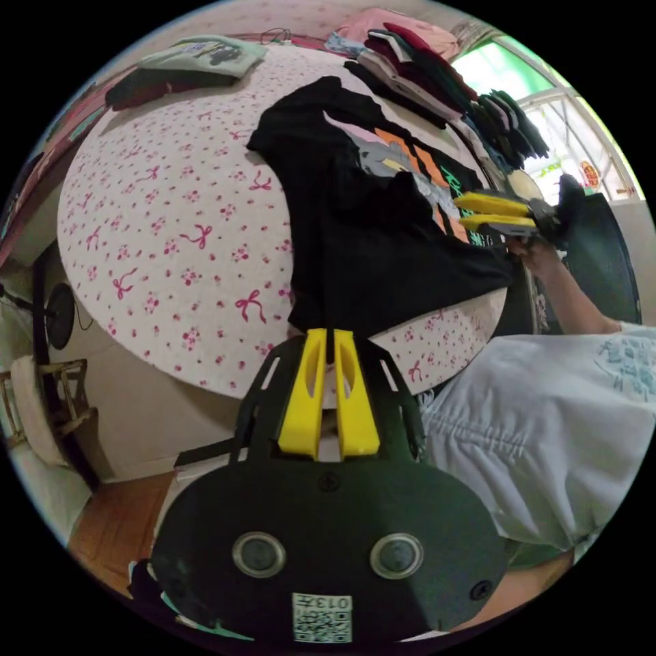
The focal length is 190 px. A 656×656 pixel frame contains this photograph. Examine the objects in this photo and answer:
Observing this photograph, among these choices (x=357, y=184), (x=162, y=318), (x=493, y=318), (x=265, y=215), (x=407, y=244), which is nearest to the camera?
(x=162, y=318)

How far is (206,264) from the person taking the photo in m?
0.159

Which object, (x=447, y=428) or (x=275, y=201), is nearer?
(x=275, y=201)

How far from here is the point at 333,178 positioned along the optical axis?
198 mm

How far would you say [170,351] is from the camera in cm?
14.5

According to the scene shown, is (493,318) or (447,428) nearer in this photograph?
(447,428)

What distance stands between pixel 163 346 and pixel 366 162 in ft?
1.235

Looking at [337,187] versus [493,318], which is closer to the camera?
[337,187]

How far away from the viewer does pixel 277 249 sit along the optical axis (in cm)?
18.9

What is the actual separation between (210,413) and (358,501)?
18.4 cm

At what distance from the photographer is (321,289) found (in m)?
0.196

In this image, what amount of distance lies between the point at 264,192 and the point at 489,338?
0.535 m

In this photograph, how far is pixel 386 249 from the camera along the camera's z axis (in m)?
0.235

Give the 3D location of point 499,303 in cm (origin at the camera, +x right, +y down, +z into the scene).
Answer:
(46.9, -8.1, 41.1)

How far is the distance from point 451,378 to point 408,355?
0.444 feet

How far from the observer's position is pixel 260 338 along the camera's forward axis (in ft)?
0.594

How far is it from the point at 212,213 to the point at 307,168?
132 mm

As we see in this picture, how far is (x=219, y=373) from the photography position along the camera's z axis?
0.539ft

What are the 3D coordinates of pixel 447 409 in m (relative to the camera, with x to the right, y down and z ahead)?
(0.195, 0.128, 0.272)

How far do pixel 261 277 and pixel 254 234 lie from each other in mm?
50

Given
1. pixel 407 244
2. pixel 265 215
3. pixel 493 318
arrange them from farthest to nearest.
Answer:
pixel 493 318 > pixel 407 244 > pixel 265 215

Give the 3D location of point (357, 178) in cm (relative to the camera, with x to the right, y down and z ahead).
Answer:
(3.6, -20.9, 21.1)

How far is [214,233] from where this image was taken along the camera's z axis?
16.2 cm
